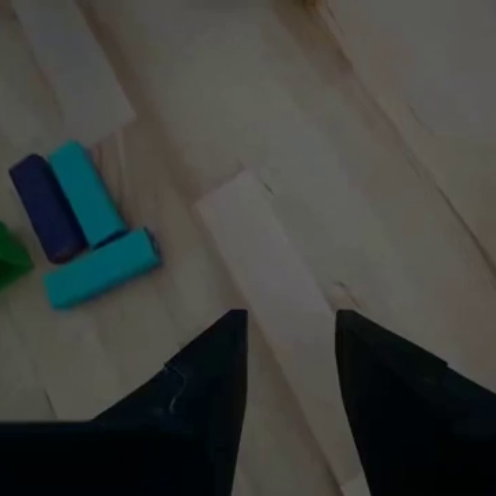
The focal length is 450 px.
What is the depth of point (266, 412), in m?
0.26
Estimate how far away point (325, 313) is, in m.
0.27
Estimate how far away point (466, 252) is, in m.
0.26
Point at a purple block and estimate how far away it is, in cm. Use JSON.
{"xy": [53, 219], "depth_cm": 29.4}
